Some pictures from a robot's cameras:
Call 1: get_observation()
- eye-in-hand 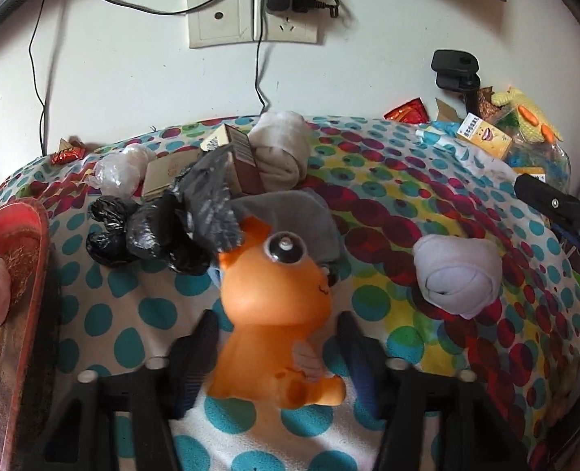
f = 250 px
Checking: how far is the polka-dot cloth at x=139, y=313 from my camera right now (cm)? 12.3 cm
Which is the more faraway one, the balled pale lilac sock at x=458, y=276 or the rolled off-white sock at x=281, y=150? the rolled off-white sock
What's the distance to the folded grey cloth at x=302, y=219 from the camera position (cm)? 14.2 cm
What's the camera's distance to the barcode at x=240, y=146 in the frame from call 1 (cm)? 17.3 cm
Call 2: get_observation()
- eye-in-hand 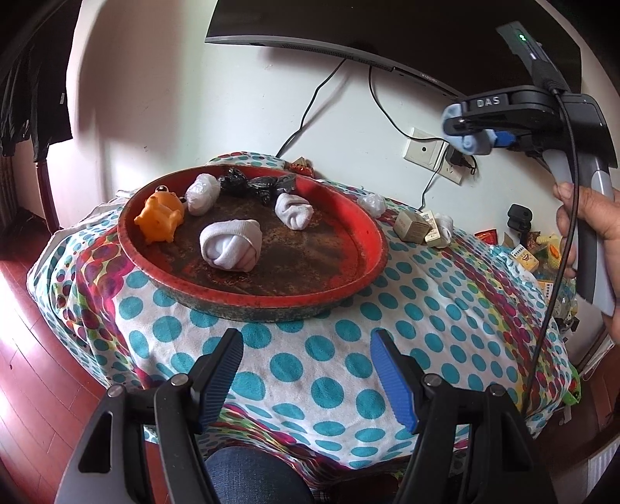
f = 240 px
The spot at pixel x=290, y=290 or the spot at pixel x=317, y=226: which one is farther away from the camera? the spot at pixel x=317, y=226
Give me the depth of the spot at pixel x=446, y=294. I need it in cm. 28.4 cm
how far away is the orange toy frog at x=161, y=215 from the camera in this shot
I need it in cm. 20.7 cm
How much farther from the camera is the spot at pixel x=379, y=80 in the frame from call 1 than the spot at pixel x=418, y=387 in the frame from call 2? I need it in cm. 25.3 cm
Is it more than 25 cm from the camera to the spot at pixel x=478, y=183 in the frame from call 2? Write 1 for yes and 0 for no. 1
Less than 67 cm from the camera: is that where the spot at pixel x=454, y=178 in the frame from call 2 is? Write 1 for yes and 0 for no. 1
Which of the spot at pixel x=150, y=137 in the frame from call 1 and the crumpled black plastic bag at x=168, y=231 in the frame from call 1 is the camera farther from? the spot at pixel x=150, y=137 in the frame from call 1
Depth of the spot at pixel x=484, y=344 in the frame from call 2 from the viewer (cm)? 22.5 cm
